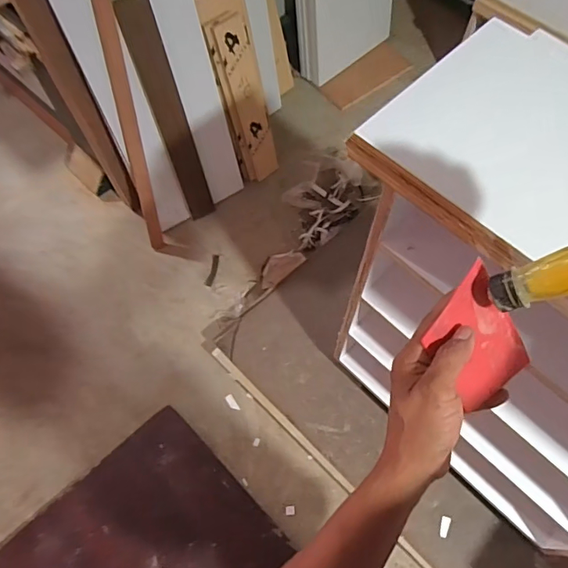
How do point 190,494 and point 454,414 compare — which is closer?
point 454,414

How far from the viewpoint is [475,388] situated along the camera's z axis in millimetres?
373

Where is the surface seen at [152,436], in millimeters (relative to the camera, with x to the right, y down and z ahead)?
(-376, 440, 1371)

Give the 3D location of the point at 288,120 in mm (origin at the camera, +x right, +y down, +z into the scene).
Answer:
(21, -675, 1982)

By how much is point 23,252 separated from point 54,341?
35.0 centimetres

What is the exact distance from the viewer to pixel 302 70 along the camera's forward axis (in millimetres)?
2079

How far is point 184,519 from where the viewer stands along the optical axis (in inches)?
50.40

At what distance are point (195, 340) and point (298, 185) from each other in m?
0.711

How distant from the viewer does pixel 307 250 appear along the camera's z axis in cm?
166.3

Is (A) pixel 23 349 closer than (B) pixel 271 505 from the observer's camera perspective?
No

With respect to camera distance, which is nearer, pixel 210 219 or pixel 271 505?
pixel 271 505

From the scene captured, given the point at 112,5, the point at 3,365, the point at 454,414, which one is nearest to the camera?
the point at 454,414

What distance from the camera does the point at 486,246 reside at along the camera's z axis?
1.627 ft

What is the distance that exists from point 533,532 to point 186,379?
3.353ft

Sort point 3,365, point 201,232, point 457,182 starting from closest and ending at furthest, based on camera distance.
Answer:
point 457,182, point 3,365, point 201,232

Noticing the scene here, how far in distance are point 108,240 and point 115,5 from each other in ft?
2.434

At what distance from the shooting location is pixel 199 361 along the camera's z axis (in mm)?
1488

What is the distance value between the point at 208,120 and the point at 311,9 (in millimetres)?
658

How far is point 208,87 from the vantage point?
1.501 m

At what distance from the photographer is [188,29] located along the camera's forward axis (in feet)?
4.468

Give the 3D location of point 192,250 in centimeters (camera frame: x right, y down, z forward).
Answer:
(-31.7, -11.5, 168.7)

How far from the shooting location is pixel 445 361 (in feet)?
1.092

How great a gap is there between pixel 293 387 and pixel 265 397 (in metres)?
0.089
